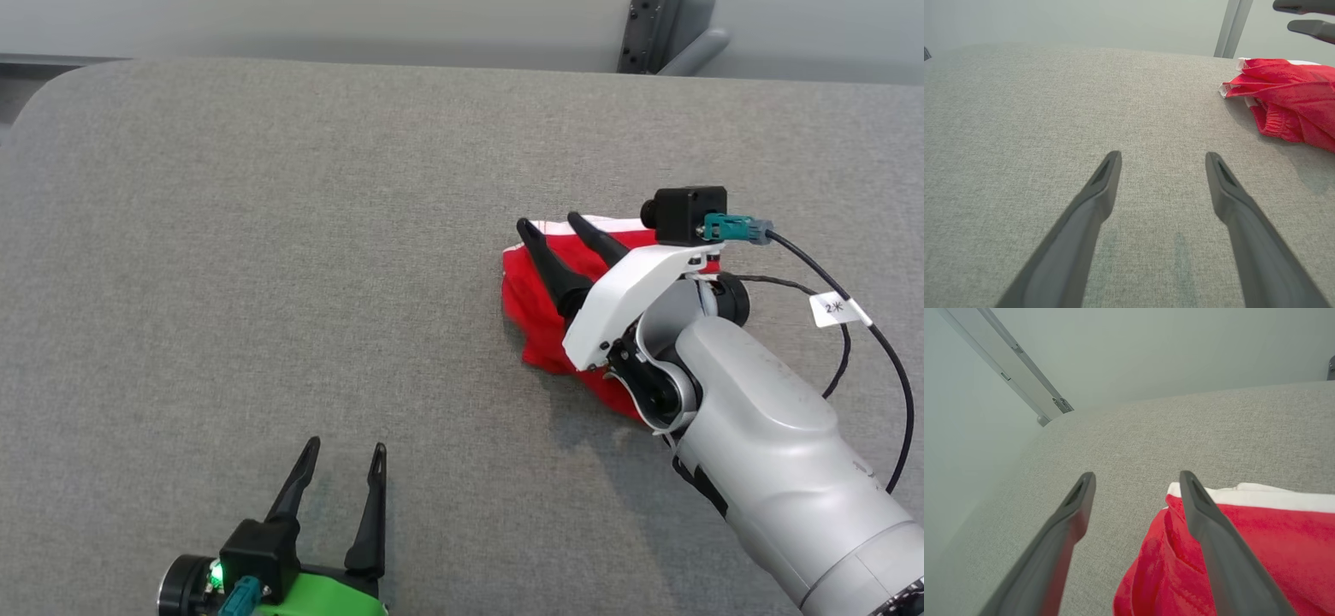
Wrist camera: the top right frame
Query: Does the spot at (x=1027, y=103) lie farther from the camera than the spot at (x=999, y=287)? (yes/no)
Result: yes
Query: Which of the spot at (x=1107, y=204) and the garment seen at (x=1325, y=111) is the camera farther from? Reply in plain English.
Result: Farther: the garment seen at (x=1325, y=111)
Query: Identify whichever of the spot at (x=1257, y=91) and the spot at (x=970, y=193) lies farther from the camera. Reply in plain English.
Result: I'd go with the spot at (x=1257, y=91).
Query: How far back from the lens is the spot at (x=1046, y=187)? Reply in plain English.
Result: Its depth is about 17.0 centimetres.
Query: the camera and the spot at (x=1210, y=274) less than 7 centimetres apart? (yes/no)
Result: no
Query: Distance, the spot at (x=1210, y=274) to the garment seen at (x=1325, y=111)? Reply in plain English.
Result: Close to 17.6 centimetres.
